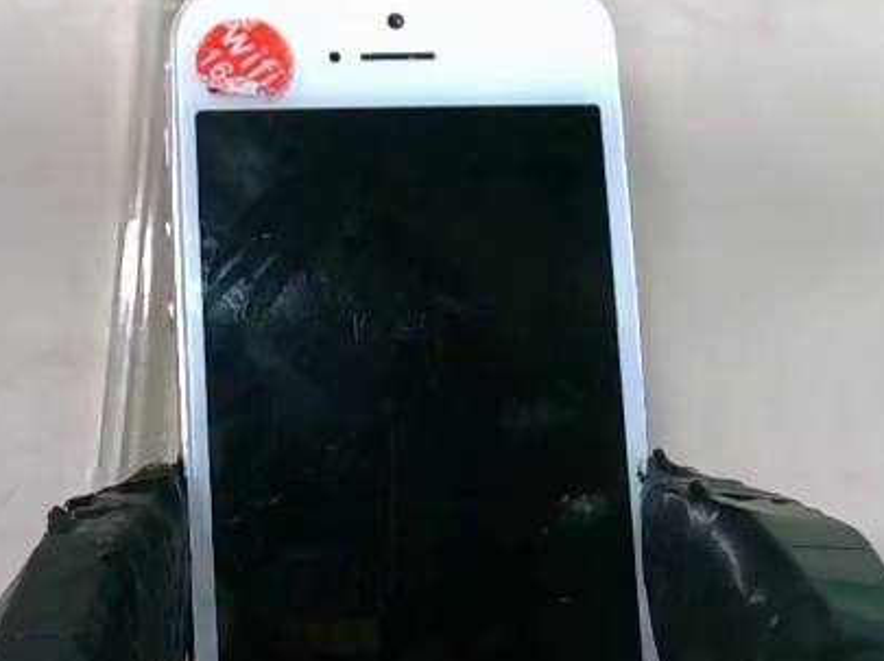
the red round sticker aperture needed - 1.1 cm
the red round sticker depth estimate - 10.1 cm
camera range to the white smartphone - 9.8 cm
